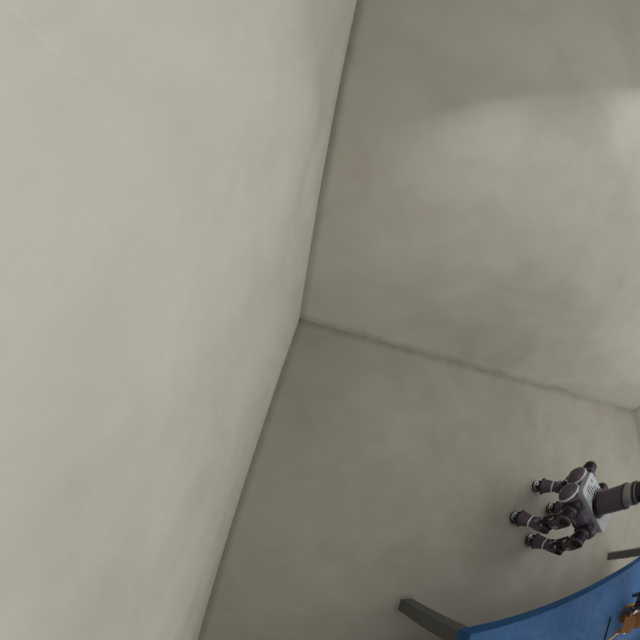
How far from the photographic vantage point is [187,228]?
0.30m

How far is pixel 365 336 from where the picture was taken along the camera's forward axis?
80.22 inches

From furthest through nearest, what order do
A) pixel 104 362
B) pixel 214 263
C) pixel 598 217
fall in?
1. pixel 598 217
2. pixel 214 263
3. pixel 104 362

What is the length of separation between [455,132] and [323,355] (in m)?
1.52

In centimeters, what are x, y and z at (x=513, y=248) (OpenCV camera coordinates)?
(97.9, -36.2, 117.6)

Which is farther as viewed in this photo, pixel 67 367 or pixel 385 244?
pixel 385 244

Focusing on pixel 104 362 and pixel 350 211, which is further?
pixel 350 211

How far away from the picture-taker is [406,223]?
4.140ft

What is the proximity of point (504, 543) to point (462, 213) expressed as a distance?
208.7 cm

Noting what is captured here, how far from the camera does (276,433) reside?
154.6 centimetres

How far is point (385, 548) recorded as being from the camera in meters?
1.21

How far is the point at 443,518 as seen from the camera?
132.7 centimetres

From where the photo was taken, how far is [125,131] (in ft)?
0.48

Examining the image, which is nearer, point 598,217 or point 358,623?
point 598,217

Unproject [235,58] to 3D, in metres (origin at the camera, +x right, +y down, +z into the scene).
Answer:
(-0.101, -0.313, 0.227)

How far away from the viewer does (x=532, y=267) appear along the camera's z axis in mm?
1215

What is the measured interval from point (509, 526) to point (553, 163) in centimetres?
216.7

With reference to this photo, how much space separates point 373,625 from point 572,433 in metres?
2.30

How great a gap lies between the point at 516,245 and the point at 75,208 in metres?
1.57

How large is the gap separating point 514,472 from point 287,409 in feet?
5.64

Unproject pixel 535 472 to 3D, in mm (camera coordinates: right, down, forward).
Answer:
(1662, 1176, 1521)

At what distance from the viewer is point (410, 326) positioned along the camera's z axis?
1.84 metres

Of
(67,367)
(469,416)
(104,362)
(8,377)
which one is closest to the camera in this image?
(8,377)
